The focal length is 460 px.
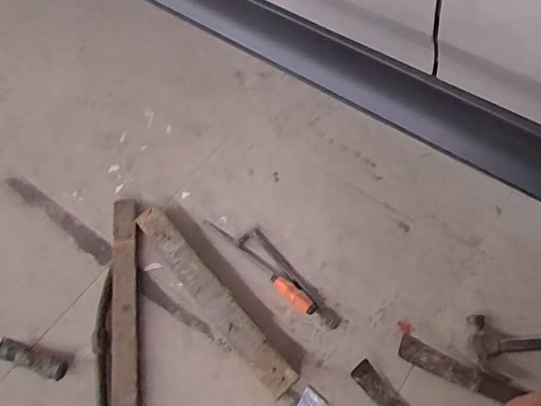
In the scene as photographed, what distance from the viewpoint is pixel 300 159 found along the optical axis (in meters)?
1.039

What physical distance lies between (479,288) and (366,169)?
0.339 metres

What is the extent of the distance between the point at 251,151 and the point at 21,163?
20.21 inches

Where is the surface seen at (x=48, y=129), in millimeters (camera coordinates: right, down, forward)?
(-522, -173, 1107)

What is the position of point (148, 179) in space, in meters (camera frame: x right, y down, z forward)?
(-0.268, -0.051, 1.024)

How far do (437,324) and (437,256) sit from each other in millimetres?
138

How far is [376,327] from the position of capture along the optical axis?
0.858 metres

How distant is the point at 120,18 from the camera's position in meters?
1.275

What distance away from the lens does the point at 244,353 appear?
82.2cm

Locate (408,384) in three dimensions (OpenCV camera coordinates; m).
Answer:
(0.246, 0.323, 0.816)

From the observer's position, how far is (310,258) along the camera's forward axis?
92.9 cm

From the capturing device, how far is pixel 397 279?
2.941 feet

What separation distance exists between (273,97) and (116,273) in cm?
53.5

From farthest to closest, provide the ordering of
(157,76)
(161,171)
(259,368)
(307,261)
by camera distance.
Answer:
(157,76) → (161,171) → (307,261) → (259,368)

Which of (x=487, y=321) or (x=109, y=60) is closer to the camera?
(x=487, y=321)

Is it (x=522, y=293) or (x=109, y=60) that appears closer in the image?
(x=522, y=293)

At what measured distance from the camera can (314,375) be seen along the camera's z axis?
81.6 cm

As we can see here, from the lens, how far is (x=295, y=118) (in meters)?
1.071

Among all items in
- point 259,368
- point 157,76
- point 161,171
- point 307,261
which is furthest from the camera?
point 157,76

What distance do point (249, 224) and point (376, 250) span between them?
0.268m

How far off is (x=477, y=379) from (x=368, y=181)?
44.2 cm

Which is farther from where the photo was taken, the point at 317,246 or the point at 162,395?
the point at 317,246

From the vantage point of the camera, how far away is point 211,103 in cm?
111.6
